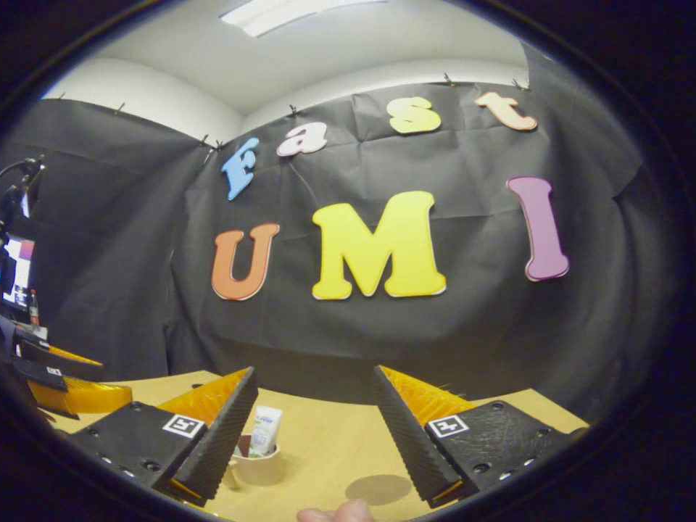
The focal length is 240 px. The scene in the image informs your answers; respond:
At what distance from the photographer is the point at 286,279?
2.320 feet

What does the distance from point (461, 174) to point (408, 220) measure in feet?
0.81

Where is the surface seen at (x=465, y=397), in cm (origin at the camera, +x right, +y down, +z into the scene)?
(30.8, 37.4, 42.3)

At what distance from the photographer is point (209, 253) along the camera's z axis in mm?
889

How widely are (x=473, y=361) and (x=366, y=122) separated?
0.99 meters

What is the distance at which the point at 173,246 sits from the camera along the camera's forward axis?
0.93 metres

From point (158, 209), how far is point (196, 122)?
1208 mm

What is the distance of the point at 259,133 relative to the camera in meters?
1.06

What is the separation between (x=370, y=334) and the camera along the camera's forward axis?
54.8 cm

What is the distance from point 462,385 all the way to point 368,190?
0.68m

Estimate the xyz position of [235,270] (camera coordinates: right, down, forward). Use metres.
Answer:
(-0.423, 0.041, 0.801)

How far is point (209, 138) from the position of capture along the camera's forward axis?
124.4 cm

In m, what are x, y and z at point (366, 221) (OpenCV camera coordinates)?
(0.055, -0.129, 0.663)

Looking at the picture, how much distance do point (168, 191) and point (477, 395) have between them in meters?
1.63

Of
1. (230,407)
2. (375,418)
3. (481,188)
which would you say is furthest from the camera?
(481,188)

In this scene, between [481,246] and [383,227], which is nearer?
[481,246]

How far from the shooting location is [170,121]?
107.8cm

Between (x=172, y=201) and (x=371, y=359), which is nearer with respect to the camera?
(x=371, y=359)

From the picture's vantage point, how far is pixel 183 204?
1019 millimetres

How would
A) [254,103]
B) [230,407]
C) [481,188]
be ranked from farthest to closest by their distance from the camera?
[254,103]
[481,188]
[230,407]

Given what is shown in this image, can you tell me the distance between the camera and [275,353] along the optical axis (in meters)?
0.61

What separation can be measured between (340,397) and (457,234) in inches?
22.55

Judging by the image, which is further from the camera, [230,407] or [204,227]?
[204,227]
